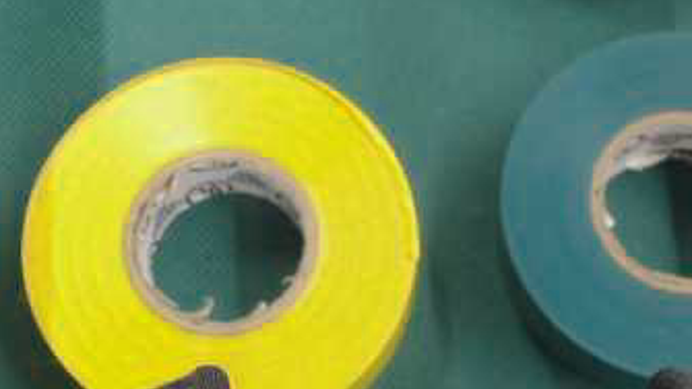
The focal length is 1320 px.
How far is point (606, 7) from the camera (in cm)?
27.8
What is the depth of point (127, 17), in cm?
27.3
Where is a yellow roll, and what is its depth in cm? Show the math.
Position in the image: (195, 129)
Edges: (36, 182), (409, 303)
Apparent size = √((409 − 36)² + (303 − 182)²) = 392 px
Physical size ≈ 7.4 cm
Distance from the camera = focal length × physical size ÷ apparent size = 1320 × 7.4 ÷ 392 = 24.9 cm
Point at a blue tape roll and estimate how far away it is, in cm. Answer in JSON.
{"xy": [649, 98], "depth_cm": 25.5}
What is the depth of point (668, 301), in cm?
24.5
